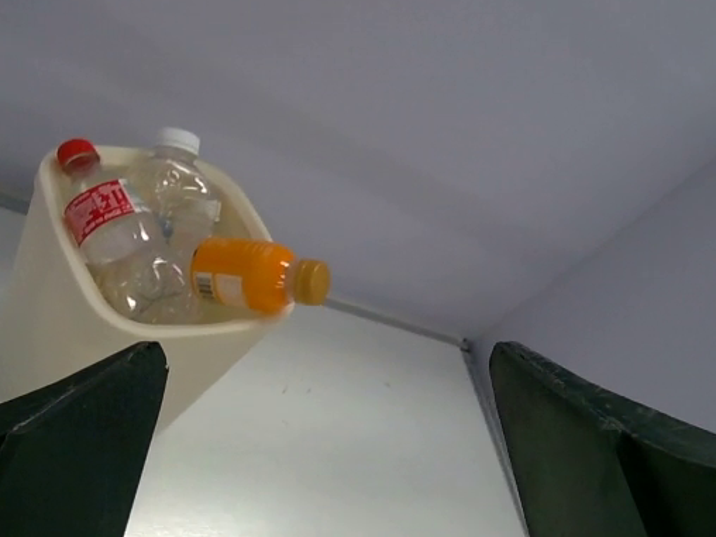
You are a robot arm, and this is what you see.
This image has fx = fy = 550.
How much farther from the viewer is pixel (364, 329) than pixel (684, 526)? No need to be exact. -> 93 centimeters
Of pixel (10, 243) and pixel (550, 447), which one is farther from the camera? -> pixel (10, 243)
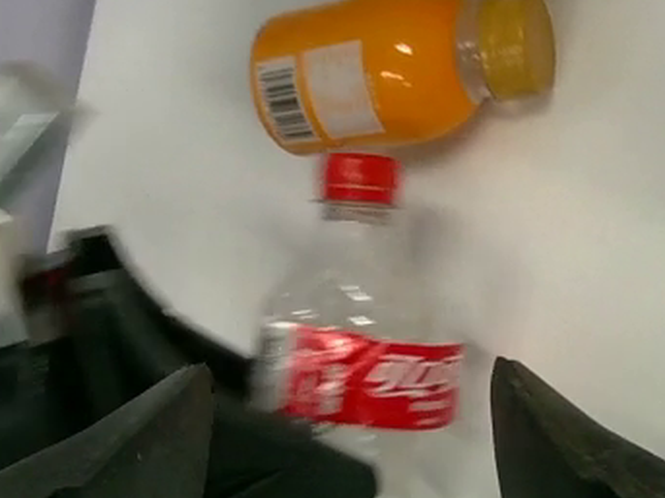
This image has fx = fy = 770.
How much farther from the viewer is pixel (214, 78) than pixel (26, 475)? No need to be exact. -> 38 centimeters
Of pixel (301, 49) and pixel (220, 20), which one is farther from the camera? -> pixel (220, 20)
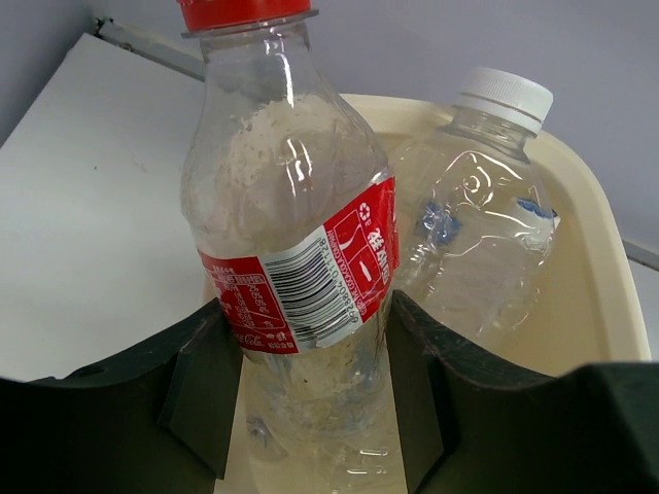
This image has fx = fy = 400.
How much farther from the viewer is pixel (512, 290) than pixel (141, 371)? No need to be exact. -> 12 centimeters
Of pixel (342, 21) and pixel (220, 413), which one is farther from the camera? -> pixel (342, 21)
